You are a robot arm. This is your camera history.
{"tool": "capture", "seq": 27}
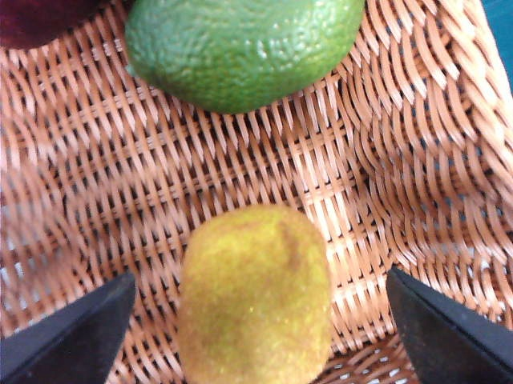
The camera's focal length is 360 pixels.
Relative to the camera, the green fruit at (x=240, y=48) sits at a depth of 11.2cm.
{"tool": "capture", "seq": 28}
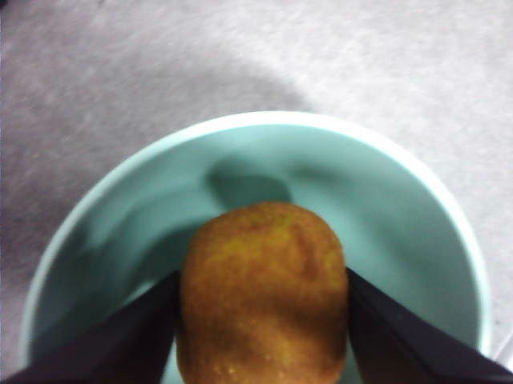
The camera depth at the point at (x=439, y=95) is 15.5cm.
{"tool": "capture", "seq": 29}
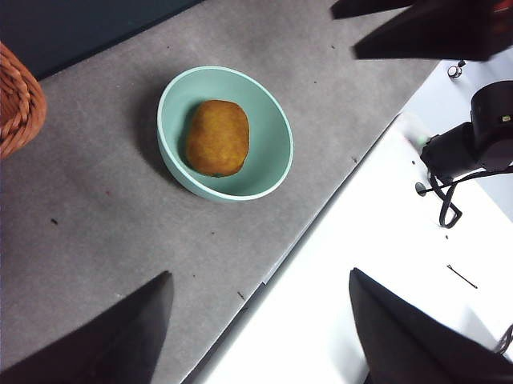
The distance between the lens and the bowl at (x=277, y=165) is 32.7cm.
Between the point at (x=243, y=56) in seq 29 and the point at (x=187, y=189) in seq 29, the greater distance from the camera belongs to the point at (x=243, y=56) in seq 29.
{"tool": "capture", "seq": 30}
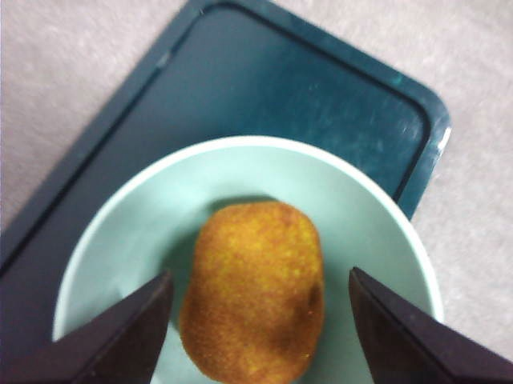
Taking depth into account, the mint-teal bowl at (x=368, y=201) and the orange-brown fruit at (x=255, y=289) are 5.2cm apart.
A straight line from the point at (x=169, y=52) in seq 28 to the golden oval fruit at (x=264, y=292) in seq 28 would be 9.8cm long.
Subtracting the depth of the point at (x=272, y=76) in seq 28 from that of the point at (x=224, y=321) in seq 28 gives -5.6cm.
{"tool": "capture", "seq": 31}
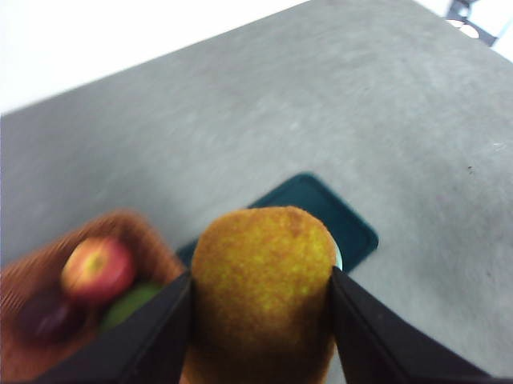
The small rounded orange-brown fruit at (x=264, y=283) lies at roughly 10.2cm from the camera.
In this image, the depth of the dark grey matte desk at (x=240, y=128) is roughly 62.4cm.
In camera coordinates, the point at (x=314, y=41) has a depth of 78.5cm.
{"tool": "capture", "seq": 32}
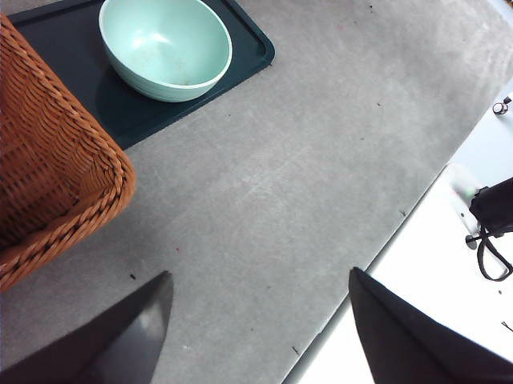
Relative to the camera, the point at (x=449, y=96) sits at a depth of 58.9cm.
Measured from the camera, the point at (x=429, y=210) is 47.1cm away.
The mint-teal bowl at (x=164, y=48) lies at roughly 39.3cm from the camera.
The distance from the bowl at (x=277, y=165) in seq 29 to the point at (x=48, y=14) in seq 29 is 23.2cm.
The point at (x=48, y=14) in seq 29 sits 30.8cm from the camera.
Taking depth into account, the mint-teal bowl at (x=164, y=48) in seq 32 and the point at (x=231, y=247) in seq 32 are 22.7cm apart.
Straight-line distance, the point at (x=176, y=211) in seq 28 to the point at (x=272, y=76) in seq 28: 6.5cm.
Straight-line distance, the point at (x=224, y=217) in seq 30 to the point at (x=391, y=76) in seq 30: 13.0cm.
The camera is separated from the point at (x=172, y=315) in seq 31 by 9.5cm.
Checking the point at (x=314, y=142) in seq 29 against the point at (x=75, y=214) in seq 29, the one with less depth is the point at (x=75, y=214) in seq 29.
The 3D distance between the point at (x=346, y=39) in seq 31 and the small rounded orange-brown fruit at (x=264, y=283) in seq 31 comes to 80.8cm.
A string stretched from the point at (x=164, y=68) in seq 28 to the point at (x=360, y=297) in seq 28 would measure 10.6cm.
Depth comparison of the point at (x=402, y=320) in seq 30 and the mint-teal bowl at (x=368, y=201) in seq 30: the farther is the mint-teal bowl at (x=368, y=201) in seq 30.
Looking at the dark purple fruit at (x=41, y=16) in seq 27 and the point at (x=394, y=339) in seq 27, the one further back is the point at (x=394, y=339) in seq 27.
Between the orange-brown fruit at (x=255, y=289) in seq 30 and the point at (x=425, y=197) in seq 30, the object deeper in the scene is the point at (x=425, y=197) in seq 30.
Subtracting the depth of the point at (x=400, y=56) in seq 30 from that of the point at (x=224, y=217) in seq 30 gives -7.4cm.
